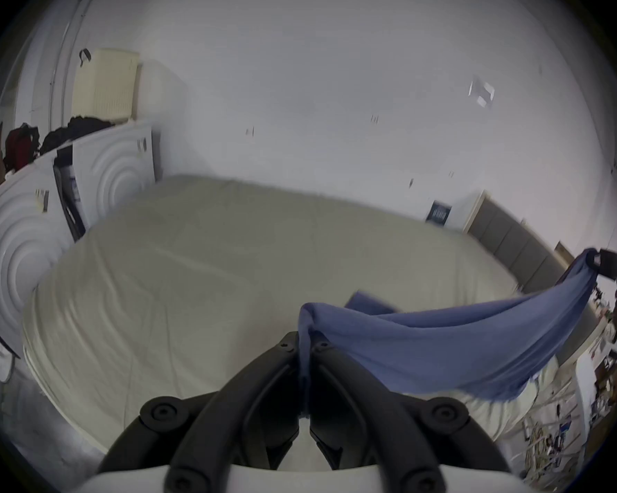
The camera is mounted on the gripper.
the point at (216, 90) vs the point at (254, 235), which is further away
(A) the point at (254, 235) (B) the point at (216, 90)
(B)
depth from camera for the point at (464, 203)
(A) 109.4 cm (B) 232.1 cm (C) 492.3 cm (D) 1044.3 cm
(A)
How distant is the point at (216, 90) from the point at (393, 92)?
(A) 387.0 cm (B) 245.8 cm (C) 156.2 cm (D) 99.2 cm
(D)
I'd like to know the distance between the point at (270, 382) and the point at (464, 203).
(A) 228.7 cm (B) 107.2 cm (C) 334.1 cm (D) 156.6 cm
(D)
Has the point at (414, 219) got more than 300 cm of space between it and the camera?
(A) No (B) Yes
(A)
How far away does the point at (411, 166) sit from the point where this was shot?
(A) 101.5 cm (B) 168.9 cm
(A)
